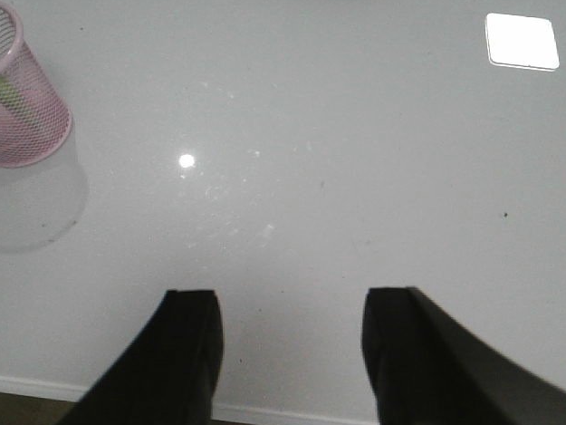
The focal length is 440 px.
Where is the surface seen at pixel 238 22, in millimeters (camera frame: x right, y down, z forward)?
(-46, -195, 455)

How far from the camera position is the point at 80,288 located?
0.333 meters

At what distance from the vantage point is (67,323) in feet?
1.056

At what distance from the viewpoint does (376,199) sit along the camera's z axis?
0.371 metres

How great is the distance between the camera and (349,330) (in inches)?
12.78

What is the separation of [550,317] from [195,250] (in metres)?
0.269

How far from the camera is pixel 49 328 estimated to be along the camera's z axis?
320 millimetres

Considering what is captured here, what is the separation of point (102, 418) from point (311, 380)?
257 millimetres

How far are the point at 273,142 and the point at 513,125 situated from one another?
0.218 meters

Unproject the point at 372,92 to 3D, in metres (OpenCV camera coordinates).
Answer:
(0.085, -0.113, 0.420)

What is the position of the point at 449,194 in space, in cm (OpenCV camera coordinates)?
(13.9, -1.5, 37.5)

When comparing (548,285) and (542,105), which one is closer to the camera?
(548,285)

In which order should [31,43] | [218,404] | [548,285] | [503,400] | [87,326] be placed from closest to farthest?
[503,400]
[218,404]
[87,326]
[548,285]
[31,43]

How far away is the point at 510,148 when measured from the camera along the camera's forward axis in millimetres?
397

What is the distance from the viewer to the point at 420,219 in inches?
14.33

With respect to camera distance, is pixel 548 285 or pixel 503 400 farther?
pixel 548 285

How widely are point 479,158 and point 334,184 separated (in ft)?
0.429

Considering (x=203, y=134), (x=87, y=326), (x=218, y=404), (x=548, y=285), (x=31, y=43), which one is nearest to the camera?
(x=218, y=404)

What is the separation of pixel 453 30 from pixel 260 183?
266mm

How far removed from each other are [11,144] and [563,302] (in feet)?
1.440

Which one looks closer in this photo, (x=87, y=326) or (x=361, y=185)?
(x=87, y=326)

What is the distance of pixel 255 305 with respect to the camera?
331 mm

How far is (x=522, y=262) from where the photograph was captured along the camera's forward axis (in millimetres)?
351
